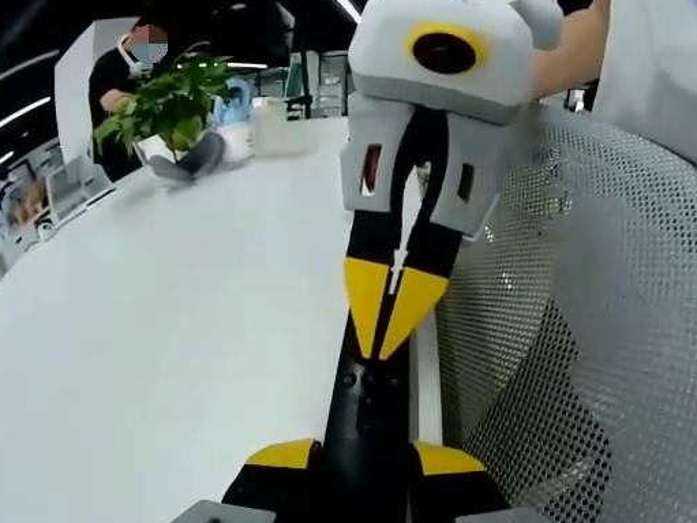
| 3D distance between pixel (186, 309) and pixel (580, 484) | 11 in |
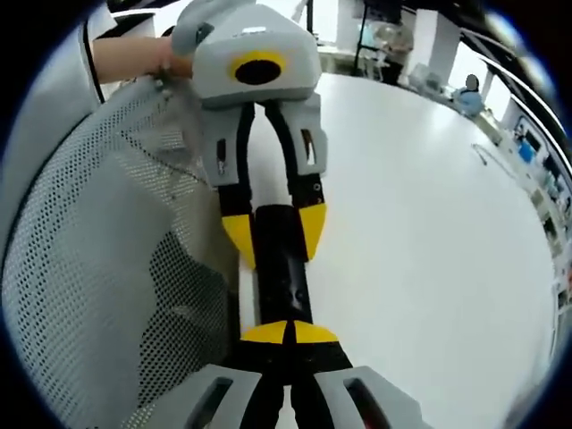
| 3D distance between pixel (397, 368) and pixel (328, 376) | 5 in |
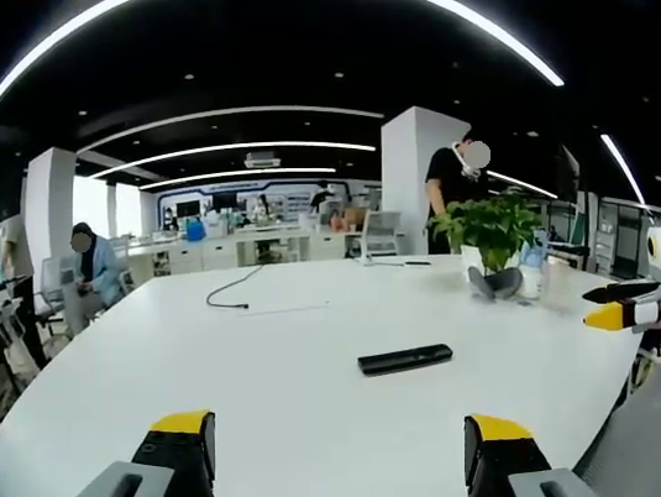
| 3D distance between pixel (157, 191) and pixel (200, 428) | 259 in |
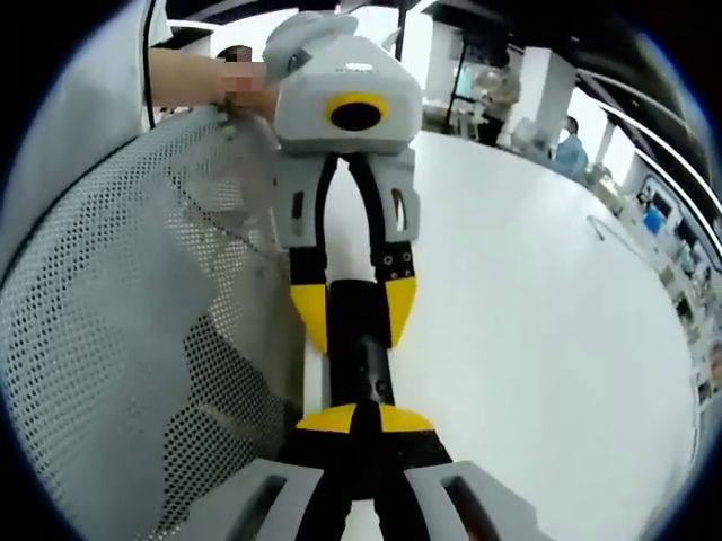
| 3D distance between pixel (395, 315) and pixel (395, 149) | 4 in |
